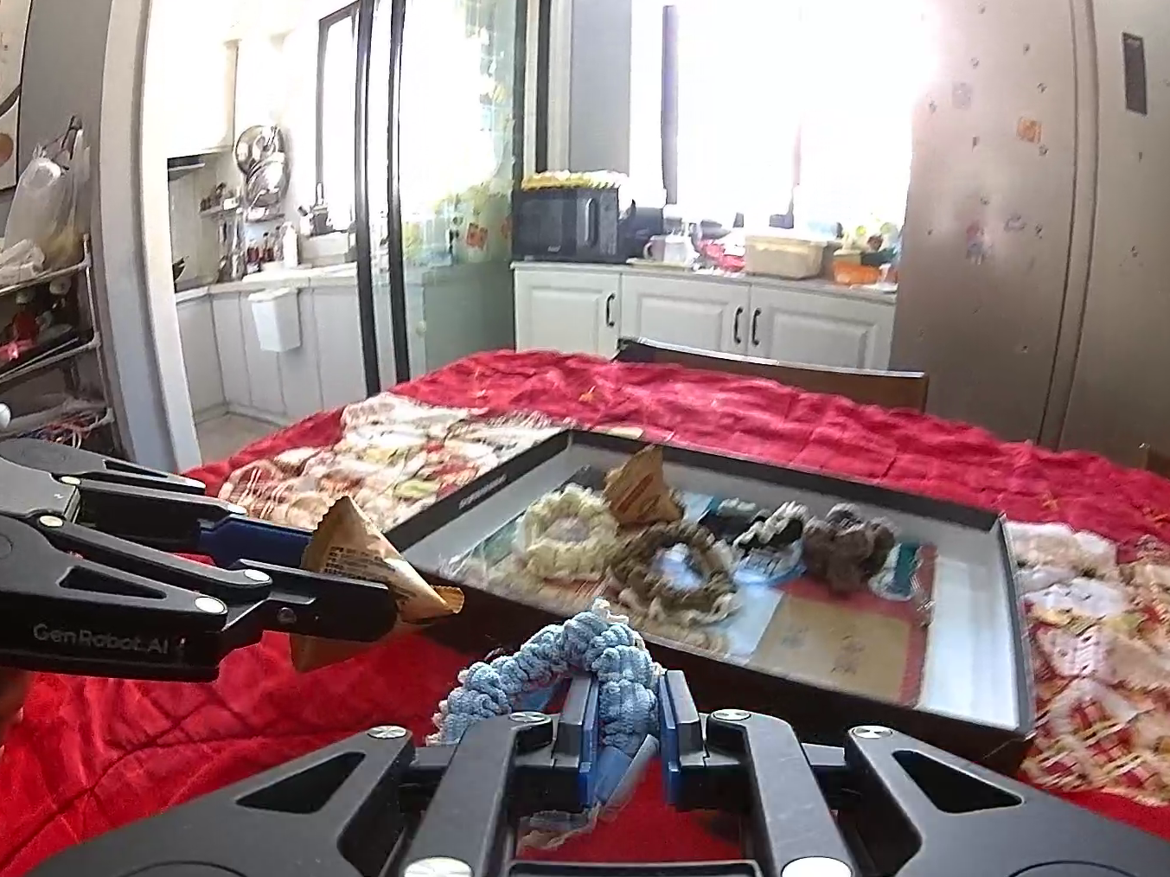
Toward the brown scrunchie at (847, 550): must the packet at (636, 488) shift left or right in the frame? right
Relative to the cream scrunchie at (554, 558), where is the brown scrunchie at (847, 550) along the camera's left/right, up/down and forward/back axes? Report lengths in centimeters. right: 16.2 centimeters, up: 0.4 centimeters, back: 1.0 centimeters
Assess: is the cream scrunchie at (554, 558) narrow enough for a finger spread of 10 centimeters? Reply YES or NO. YES
